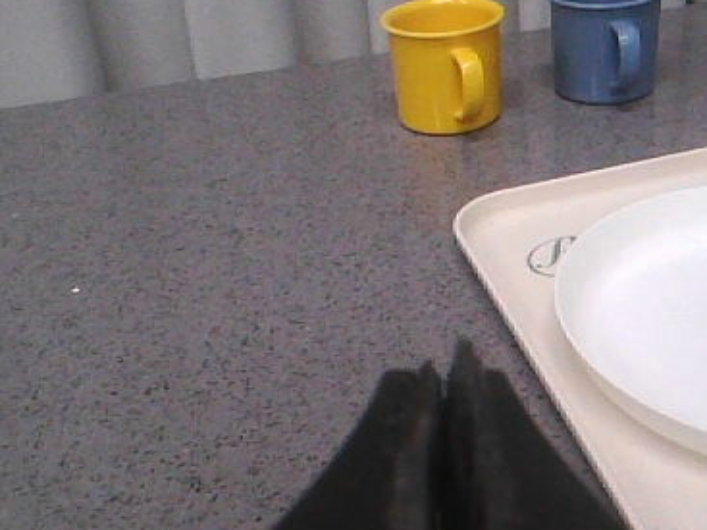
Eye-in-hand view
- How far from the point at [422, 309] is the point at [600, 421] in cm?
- About 10.8 cm
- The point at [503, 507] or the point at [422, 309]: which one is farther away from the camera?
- The point at [422, 309]
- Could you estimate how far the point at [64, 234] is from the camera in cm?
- About 53.6 cm
